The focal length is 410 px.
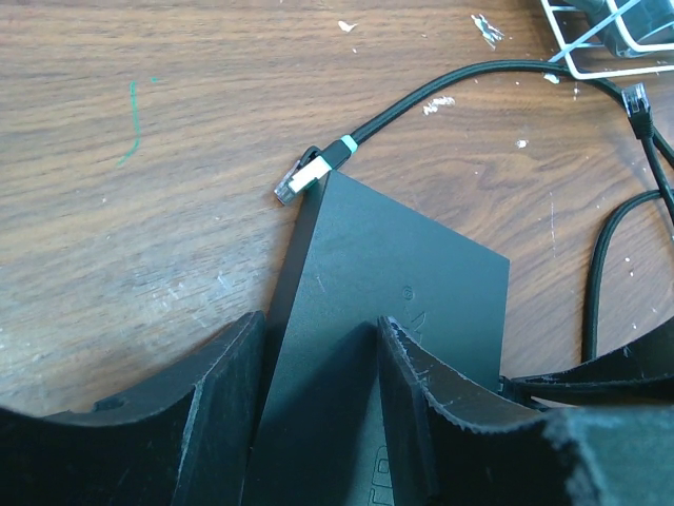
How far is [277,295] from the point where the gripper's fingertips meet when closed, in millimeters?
21

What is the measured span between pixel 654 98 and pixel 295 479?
0.45m

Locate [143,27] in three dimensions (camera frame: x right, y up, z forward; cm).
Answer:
(-7.9, 9.0, 16.1)

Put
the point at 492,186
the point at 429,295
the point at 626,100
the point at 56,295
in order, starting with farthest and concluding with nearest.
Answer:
1. the point at 626,100
2. the point at 492,186
3. the point at 429,295
4. the point at 56,295

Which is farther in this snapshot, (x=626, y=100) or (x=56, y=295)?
(x=626, y=100)

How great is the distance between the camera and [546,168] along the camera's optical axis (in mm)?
269

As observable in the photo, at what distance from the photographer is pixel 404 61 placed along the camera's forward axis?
0.23 m

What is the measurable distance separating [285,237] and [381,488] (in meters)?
0.10

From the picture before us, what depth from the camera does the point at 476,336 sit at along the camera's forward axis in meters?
0.17

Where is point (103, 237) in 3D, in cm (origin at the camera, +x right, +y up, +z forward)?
(-8.1, 0.6, 13.8)

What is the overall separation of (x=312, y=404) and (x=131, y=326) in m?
0.07

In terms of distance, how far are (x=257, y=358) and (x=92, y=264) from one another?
0.208 ft

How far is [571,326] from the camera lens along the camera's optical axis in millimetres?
246

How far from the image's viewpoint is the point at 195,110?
0.16 meters

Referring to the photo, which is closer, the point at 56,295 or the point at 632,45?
the point at 56,295

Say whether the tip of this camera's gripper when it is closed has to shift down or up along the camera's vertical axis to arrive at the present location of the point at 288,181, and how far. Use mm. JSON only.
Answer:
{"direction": "up", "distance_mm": 55}

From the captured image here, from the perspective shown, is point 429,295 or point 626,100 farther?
point 626,100

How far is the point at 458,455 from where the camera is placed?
0.06 metres

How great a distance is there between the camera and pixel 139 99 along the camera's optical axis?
15.4 centimetres

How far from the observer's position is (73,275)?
13.2cm

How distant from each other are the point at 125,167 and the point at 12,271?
1.92 inches

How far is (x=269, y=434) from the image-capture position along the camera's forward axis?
124 millimetres

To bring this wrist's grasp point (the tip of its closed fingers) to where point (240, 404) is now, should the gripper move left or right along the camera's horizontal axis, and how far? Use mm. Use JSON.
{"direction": "left", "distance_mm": 20}

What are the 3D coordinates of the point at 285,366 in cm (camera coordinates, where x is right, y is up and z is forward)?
(-1.8, -3.5, 13.1)

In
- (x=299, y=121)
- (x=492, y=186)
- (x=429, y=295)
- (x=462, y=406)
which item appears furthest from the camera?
(x=492, y=186)

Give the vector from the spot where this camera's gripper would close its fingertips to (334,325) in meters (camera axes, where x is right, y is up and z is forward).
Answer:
(0.005, 0.001, -0.006)
